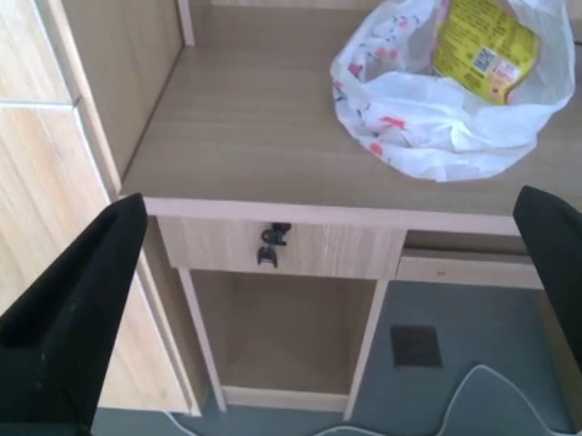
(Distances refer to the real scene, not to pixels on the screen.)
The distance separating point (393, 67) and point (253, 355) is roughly 62.2 cm.
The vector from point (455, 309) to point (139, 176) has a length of 89.3 cm.
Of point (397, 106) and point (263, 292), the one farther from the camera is point (263, 292).
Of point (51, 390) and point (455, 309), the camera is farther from point (455, 309).
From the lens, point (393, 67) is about 59.9 cm away.
